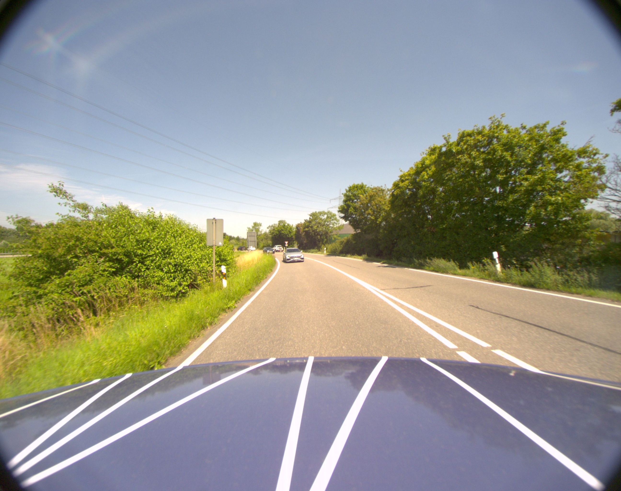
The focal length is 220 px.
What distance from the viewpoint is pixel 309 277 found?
11.5 m

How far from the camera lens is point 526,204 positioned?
8.73m

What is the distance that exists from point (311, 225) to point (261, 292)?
109 feet

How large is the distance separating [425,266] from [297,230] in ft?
140

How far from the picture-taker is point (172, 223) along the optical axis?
28.0 feet

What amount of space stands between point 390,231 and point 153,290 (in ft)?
60.1

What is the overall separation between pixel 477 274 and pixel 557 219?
10.4 feet

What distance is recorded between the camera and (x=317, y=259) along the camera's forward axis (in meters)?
25.2

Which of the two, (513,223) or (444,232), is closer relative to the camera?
(513,223)

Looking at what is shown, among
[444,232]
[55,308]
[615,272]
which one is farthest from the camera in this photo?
[444,232]

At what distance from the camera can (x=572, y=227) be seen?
814 centimetres

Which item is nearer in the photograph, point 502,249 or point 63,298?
point 63,298

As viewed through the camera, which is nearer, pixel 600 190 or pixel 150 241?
pixel 150 241

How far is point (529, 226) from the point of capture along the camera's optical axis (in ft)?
28.0

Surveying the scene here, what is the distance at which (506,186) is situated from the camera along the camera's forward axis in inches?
365

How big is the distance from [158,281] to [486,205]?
13.9 meters

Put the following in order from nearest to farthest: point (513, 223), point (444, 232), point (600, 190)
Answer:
point (600, 190) → point (513, 223) → point (444, 232)

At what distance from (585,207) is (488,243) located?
11.1 ft

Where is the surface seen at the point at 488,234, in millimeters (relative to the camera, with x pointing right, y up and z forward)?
(8375, 632, 10326)

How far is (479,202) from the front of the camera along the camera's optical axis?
1092cm

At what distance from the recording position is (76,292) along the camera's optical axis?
4.95 m

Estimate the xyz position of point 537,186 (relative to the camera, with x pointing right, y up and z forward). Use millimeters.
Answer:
(8515, 2305, 8230)

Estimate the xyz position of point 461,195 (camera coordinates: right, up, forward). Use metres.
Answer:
(7.43, 2.61, 10.82)
